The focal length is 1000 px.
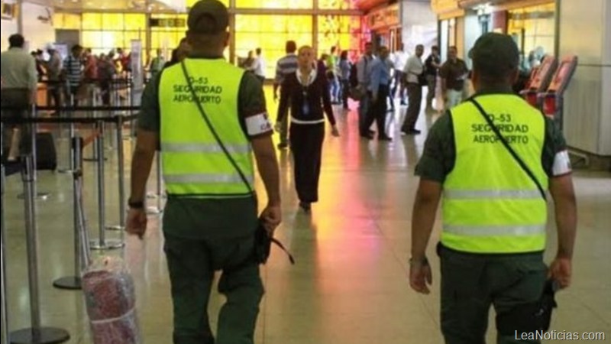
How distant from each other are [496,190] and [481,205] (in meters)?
0.08

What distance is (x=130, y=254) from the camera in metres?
8.18

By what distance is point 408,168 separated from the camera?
46.9 ft

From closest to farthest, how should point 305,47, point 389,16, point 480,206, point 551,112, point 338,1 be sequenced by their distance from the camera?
1. point 480,206
2. point 305,47
3. point 551,112
4. point 389,16
5. point 338,1

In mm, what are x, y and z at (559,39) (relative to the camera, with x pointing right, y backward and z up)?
(4019, -15758, 2097)

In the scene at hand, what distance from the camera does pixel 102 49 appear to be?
2159 inches

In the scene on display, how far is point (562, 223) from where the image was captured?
388cm

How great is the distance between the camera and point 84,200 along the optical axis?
1114 cm

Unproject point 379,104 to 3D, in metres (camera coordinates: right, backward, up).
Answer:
(1.43, -19.33, 1.31)

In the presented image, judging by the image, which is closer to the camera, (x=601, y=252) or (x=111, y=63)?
(x=601, y=252)

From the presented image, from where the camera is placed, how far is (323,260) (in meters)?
7.98

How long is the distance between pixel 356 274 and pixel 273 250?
112cm

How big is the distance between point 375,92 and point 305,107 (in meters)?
8.94

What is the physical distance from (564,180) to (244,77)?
1.43 metres

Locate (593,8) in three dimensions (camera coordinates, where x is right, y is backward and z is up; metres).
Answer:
(4.11, -14.19, 2.33)

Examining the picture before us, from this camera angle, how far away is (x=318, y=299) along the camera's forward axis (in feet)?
22.1

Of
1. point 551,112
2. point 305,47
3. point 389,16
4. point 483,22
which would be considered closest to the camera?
point 305,47

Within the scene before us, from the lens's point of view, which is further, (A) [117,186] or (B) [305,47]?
(A) [117,186]

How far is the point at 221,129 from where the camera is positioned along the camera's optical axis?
434 cm

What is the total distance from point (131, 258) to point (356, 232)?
225cm

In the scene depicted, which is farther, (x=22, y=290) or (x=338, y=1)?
(x=338, y=1)

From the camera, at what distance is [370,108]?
760 inches

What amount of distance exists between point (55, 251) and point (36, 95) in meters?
9.28
